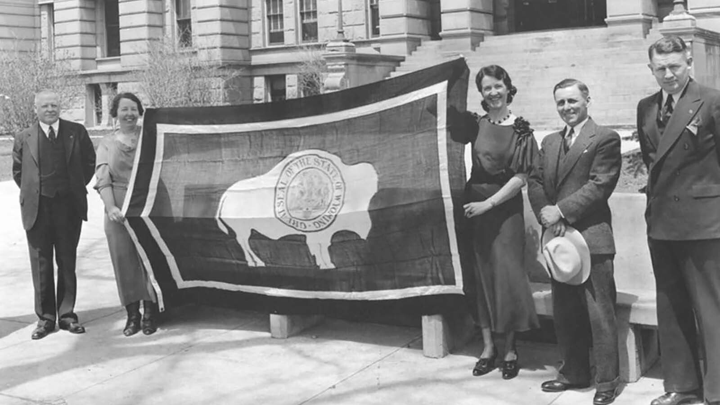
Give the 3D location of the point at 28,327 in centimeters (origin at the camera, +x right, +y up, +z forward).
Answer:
(-317, -119, 806)

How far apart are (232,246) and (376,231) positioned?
148 cm

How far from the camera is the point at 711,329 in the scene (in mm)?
5152

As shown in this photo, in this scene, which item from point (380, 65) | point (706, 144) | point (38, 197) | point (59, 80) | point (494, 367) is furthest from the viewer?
point (59, 80)

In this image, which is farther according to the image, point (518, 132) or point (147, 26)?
point (147, 26)

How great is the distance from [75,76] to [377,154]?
107 ft

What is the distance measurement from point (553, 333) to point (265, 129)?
9.74 feet

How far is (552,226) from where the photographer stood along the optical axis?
5520 millimetres

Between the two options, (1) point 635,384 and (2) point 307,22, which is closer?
(1) point 635,384

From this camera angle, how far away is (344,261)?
22.6ft

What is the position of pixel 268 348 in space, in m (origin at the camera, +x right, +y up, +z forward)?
(-0.76, -1.22, 7.05)

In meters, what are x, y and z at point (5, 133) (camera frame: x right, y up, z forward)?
(-13.41, 2.59, 31.86)

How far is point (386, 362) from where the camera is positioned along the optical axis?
6520 millimetres

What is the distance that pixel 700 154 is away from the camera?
16.6ft

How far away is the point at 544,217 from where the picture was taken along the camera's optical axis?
18.1 feet

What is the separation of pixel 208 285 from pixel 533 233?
9.76 ft

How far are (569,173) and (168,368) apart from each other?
3.41 meters

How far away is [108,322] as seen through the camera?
810 centimetres

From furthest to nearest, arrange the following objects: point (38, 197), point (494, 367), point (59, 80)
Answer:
point (59, 80) > point (38, 197) > point (494, 367)

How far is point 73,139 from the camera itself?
7.83 metres

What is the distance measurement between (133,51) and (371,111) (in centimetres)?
3182

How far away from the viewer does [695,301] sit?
520 cm
